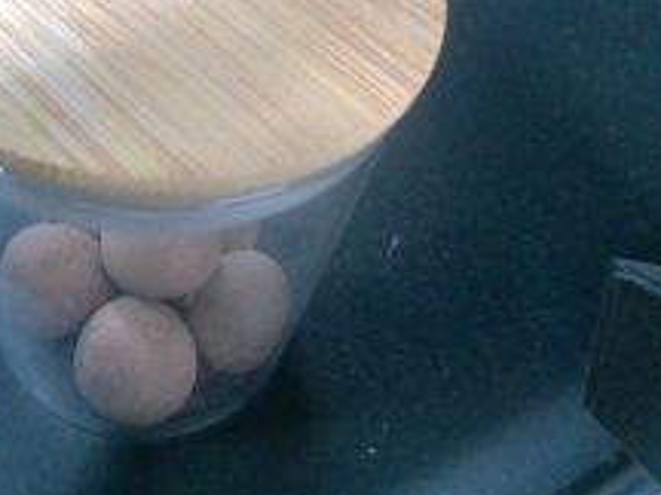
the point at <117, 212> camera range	6.3 cm
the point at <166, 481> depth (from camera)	12.6 cm
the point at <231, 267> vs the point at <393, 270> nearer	The point at <231, 267>
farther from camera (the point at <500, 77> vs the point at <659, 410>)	The point at <500, 77>
